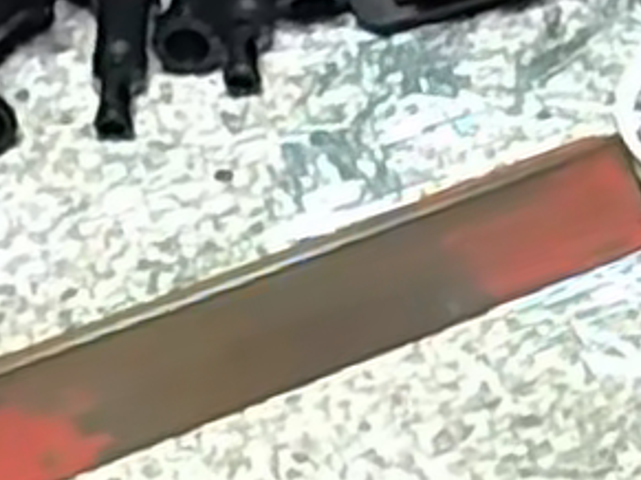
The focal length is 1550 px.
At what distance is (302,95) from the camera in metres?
0.541

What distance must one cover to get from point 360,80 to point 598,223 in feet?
0.356

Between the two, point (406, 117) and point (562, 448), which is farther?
point (406, 117)

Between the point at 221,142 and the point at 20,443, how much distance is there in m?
0.132

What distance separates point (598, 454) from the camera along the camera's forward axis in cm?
43.4

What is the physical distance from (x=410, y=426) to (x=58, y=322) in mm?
119

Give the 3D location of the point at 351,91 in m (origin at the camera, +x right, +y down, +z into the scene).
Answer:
(0.011, -0.051, 0.538)

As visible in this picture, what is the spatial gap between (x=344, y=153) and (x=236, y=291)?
0.280 ft

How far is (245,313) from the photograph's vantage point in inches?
17.94

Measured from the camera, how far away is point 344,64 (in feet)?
1.795

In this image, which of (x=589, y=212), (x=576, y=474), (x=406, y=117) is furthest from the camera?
(x=406, y=117)

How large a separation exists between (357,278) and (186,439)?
0.224 ft

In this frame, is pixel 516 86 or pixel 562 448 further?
pixel 516 86

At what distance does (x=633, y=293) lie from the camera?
18.35 inches

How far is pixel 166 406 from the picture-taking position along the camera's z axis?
45.5cm

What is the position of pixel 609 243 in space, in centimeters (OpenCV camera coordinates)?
(8.9, 0.1, 47.7)

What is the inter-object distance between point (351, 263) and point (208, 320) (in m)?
0.045

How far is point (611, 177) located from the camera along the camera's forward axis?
0.478 metres

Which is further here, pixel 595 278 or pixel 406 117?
pixel 406 117

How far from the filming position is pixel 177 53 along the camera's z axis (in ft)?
1.812

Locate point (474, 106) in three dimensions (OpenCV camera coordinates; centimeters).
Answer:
(5.2, -4.5, 52.7)

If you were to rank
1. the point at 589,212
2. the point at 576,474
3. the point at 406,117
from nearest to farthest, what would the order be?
the point at 576,474 < the point at 589,212 < the point at 406,117

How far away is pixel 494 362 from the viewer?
0.458 meters
